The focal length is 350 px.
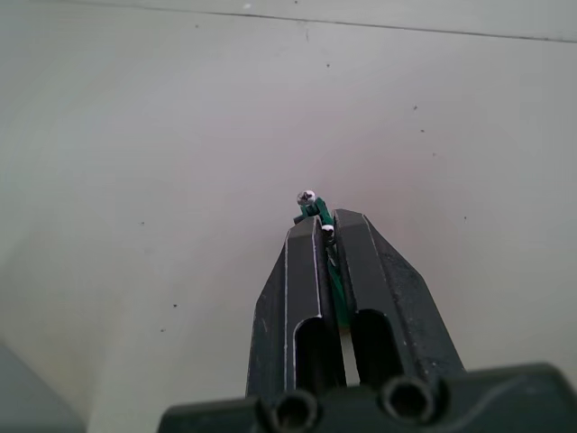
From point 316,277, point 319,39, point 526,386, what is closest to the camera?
point 526,386

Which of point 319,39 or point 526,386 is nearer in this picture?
point 526,386

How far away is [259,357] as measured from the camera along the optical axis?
61 millimetres

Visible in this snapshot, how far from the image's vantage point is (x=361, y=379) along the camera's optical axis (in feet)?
0.205

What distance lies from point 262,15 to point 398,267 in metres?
0.187

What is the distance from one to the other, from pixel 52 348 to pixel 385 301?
112 mm

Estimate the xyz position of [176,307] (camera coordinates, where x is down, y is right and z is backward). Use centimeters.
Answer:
(3.0, -3.7, -11.4)

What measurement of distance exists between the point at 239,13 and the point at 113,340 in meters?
0.189

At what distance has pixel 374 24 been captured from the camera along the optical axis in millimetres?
184

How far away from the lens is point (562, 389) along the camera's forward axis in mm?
44

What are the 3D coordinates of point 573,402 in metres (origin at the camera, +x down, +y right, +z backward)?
(0.023, 0.035, -0.042)

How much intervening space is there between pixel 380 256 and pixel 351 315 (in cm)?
1.4

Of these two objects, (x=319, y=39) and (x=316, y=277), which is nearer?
(x=316, y=277)

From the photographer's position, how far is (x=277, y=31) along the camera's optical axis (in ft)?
0.629

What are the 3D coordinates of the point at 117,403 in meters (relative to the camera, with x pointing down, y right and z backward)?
(0.056, -0.051, -0.103)

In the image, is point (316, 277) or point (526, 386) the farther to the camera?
point (316, 277)

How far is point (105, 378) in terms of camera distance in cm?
10.7

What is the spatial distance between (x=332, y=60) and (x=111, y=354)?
0.156m

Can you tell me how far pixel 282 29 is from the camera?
0.629 ft

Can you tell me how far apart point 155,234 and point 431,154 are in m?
0.109

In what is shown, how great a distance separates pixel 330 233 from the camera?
0.090 m

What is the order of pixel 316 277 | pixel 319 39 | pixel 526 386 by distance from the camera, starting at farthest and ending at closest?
pixel 319 39 > pixel 316 277 > pixel 526 386

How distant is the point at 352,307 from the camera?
6.4cm
